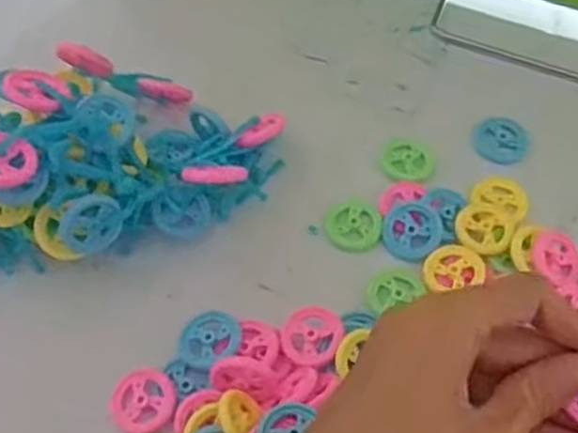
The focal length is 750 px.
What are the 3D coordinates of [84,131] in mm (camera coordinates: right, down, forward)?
(-94, -39, 350)

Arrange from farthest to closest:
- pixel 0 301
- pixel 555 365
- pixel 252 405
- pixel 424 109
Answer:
pixel 424 109, pixel 0 301, pixel 252 405, pixel 555 365

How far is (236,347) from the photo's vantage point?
0.346m

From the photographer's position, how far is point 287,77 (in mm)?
446

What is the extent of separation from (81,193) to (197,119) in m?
0.086

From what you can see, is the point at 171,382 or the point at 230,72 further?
the point at 230,72

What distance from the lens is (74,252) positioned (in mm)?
358

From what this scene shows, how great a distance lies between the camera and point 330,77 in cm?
44.8

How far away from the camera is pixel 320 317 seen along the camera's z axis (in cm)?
35.1

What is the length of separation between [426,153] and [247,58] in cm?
12.3

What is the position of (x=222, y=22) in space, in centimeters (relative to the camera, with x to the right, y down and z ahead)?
(-4.1, -11.9, 46.6)

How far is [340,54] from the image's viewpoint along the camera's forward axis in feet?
1.504

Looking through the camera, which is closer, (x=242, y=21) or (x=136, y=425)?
(x=136, y=425)

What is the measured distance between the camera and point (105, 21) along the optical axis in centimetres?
45.1

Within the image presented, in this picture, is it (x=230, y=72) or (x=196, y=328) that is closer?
(x=196, y=328)

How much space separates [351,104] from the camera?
436 millimetres

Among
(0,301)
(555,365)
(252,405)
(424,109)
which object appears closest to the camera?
(555,365)

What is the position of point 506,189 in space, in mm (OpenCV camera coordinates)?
(116, -15, 401)

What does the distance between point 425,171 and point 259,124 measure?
94mm

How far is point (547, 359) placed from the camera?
263mm

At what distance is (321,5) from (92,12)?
0.461 ft

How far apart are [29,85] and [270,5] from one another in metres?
0.177

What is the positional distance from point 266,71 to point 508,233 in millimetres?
171
